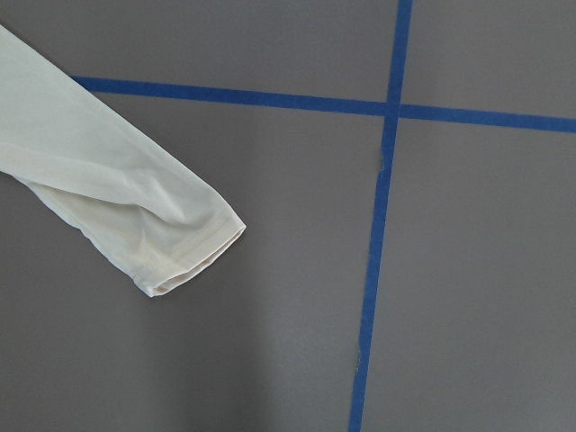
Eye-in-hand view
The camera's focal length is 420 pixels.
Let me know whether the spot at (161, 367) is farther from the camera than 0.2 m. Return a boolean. true
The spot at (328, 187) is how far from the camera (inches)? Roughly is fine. 12 in
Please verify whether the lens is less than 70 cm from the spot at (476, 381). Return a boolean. true
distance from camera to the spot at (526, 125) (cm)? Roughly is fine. 30 cm
